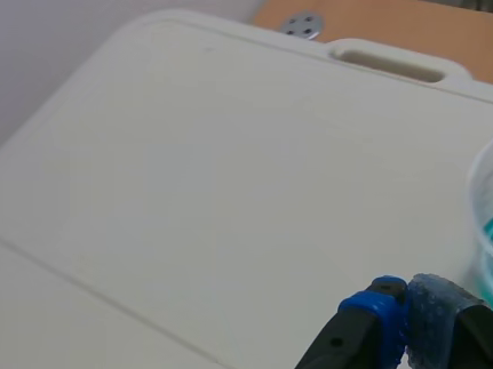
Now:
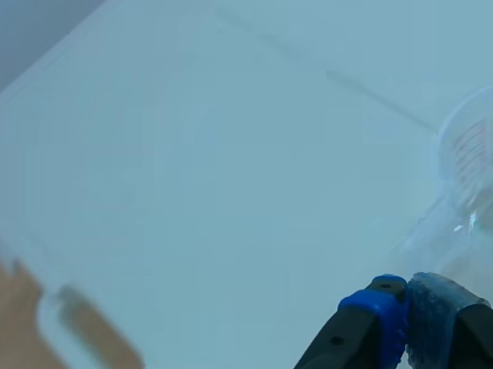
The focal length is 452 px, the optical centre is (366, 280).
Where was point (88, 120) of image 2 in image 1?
out of view
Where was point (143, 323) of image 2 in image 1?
out of view
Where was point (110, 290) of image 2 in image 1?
out of view
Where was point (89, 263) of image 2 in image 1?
out of view
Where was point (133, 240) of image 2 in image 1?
out of view
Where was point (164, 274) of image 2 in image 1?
out of view
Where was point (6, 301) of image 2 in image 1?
out of view
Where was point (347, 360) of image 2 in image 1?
on the gripper
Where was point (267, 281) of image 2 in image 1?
out of view
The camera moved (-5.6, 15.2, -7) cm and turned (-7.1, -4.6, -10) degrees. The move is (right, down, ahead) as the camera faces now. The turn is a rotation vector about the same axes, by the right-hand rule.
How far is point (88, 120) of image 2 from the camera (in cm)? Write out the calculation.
In image 1: out of view, so can't triangulate
Estimated depth ≈ 39.5 cm
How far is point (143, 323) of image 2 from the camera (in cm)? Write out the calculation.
In image 1: out of view, so can't triangulate
Estimated depth ≈ 31.6 cm
